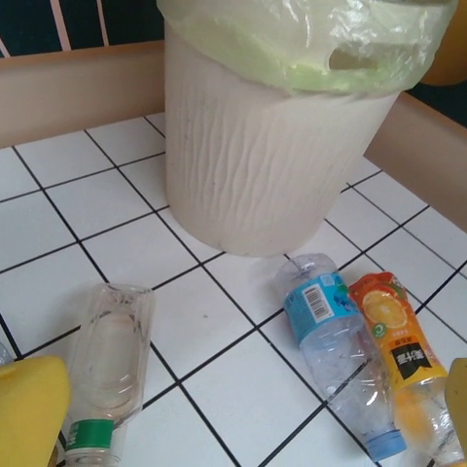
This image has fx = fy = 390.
Input: Could you work out the 3D offset from the gripper's fingertips to the green label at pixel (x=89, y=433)? Three numbers please, in mm, along the camera axes: x right, y up, z backward.
Output: -117, -106, -176
Input: Give the coordinates of the orange-label bottle relative to where the fingertips meet when the gripper is closed, in mm, camera axes x right, y up, z backward.
Output: 133, -30, -308
